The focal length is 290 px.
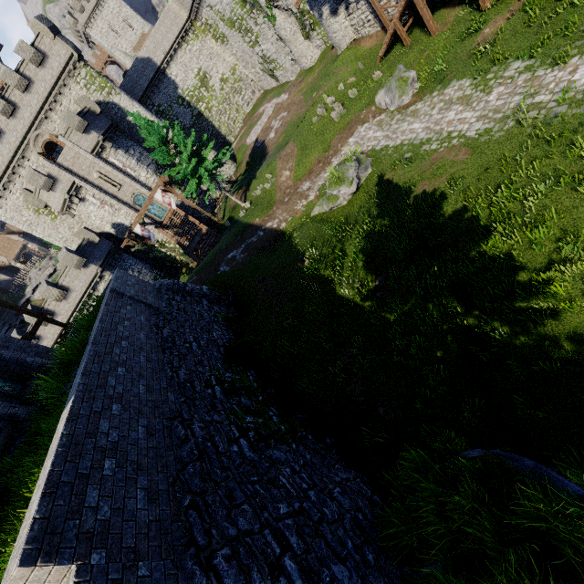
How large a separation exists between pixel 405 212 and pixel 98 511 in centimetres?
1251

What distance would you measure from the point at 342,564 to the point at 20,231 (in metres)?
88.1

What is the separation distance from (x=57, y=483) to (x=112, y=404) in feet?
6.85

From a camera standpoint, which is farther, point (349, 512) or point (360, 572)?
point (349, 512)

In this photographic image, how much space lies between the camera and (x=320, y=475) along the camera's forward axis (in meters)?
7.11

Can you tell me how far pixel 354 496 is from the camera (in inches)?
267

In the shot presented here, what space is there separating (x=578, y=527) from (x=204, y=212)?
3034 centimetres

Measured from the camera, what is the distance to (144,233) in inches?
1071

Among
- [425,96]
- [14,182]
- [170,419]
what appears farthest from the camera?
[14,182]

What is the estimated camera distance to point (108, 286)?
43.4 feet

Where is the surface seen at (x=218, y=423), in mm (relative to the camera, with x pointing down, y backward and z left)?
(3396, -7520, 1892)

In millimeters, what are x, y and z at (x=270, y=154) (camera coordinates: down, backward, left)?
(-14183, -30156, 2215)

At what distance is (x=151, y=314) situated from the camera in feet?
39.3

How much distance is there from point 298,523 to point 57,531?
12.9ft

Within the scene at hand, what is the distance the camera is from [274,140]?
3275 cm

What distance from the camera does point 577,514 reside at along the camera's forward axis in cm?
369

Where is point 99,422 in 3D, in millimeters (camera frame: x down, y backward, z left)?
(2524, -5668, 3746)

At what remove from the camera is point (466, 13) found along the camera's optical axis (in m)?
15.4

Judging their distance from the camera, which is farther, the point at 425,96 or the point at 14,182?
the point at 14,182

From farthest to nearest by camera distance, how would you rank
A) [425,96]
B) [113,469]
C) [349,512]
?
[425,96] → [349,512] → [113,469]

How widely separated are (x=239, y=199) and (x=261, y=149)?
8.67 m

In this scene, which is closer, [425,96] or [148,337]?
[148,337]

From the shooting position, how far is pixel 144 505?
470 cm
